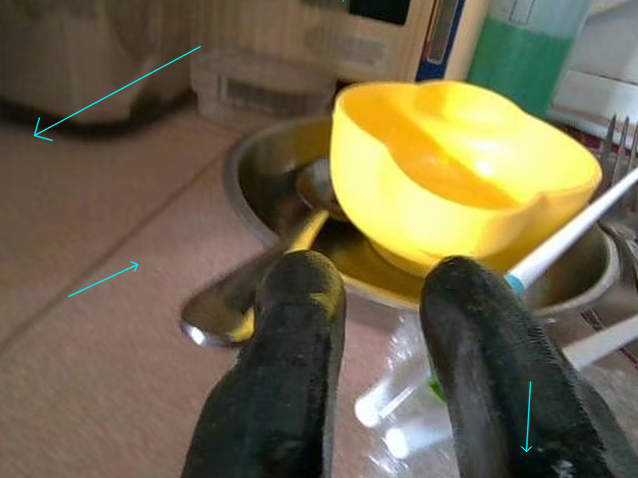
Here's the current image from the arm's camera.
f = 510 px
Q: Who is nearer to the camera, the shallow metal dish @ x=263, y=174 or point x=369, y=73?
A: shallow metal dish @ x=263, y=174
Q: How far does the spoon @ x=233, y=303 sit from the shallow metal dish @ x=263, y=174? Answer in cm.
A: 10.7
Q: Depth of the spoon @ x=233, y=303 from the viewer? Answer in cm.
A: 13.0
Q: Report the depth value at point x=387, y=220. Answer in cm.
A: 16.9
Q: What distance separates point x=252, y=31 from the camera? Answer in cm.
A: 30.0
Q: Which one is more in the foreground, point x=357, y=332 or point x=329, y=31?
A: point x=357, y=332
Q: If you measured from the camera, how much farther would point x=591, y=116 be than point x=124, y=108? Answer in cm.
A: 20.7
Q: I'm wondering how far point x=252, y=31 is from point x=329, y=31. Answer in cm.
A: 5.1
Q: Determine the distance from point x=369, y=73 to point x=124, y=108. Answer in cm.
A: 16.4
